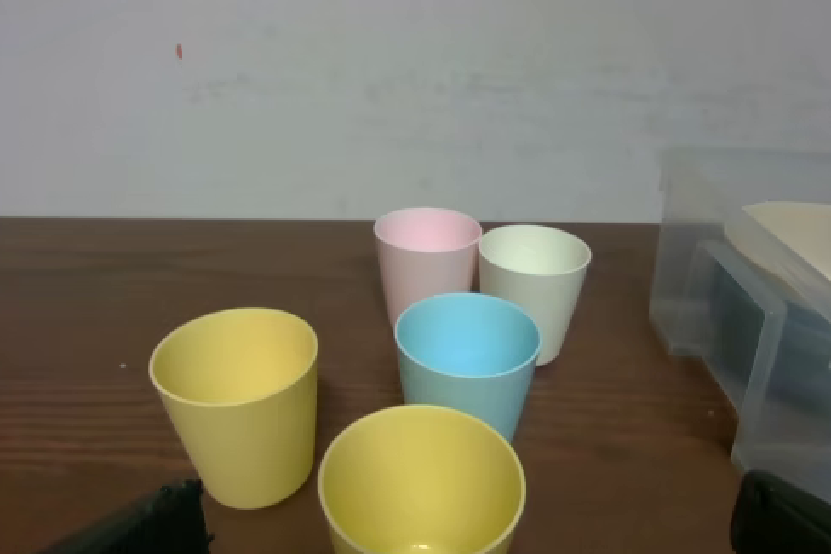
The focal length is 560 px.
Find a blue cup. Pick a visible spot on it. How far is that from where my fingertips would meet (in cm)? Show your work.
Where the fingertips would meet: pixel (454, 504), depth ≈ 9.5 cm
Blue cup: pixel (467, 338), depth ≈ 32.2 cm
Forward = object depth - fingertip depth = 32.2 - 9.5 = 22.7 cm
Right of the fingertips ≈ 0.5 cm
Down from the fingertips ≈ -1.6 cm
Distance = √(forward² + right² + down²) = √(22.7² + 0.5² + (-1.6)²) = 22.8 cm
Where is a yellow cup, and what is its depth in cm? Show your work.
Position in the image: (234, 363)
Edges: (234, 309), (234, 507)
Apparent size = 507 - 309 = 198 px
True size ≈ 10.0 cm
Depth = focal length × true size / apparent size = 560 × 10.0 / 198 = 28.3 cm
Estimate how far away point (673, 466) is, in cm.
32.7
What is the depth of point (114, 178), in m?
0.558
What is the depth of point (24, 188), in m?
0.558
